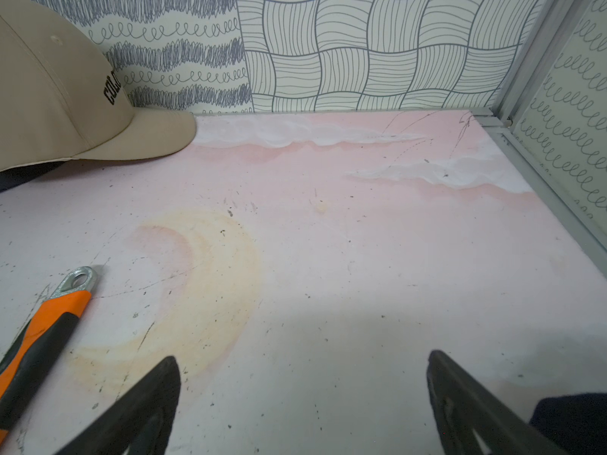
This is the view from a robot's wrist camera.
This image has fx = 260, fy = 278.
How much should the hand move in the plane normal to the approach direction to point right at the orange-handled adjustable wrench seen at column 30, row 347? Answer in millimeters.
The gripper should go 172 millimeters left and 51 millimeters down.

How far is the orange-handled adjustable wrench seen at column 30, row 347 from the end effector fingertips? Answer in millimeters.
186 millimeters from the fingertips.

